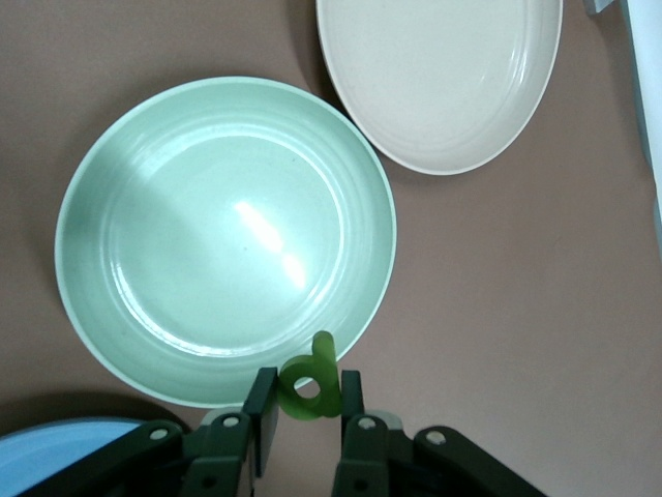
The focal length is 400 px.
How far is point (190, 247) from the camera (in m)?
0.24
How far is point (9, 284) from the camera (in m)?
0.21
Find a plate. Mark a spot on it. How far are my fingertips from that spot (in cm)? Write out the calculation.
Where the fingertips would meet: pixel (309, 404), depth ≈ 16.4 cm
Plate: pixel (226, 230), depth ≈ 24.2 cm
Forward = object depth - fingertip depth = 24.2 - 16.4 = 7.8 cm
Right of the fingertips ≈ -5.5 cm
Down from the fingertips ≈ -7.6 cm
Distance = sqrt(forward^2 + right^2 + down^2) = sqrt(7.8^2 + (-5.5)^2 + (-7.6)^2) = 12.2 cm
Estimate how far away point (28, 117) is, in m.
0.19
